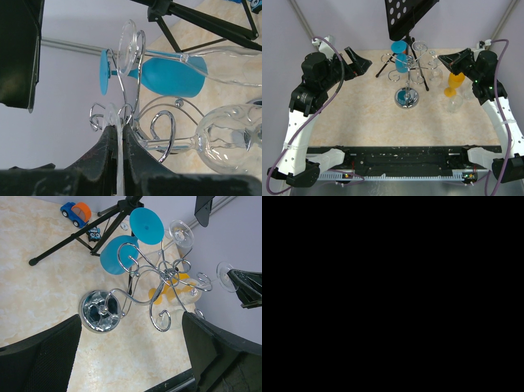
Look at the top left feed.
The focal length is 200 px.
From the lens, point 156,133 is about 0.80 m away.
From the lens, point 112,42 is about 0.90 m away.
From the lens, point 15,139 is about 0.76 m away.
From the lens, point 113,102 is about 0.96 m away.
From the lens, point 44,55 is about 0.87 m away.
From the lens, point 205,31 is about 0.62 m away.
